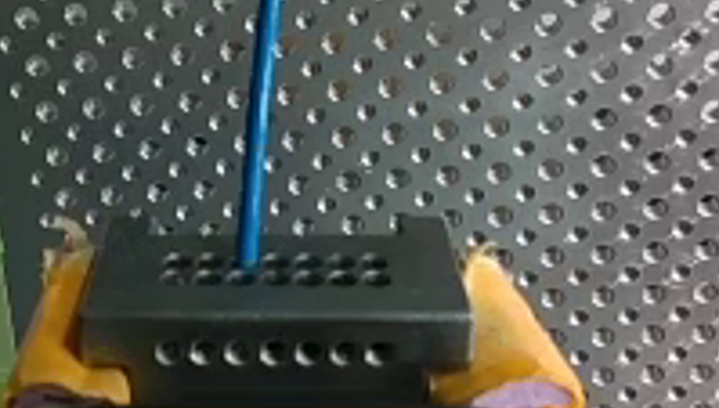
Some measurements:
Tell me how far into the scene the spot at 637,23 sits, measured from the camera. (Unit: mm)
Approx. 412 mm.
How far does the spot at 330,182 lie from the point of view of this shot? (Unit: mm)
Approx. 446 mm.
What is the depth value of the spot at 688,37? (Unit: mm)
Approx. 418 mm.
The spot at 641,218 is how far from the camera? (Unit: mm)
Approx. 450 mm.
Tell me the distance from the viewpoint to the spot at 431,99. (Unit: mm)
Approx. 428 mm.
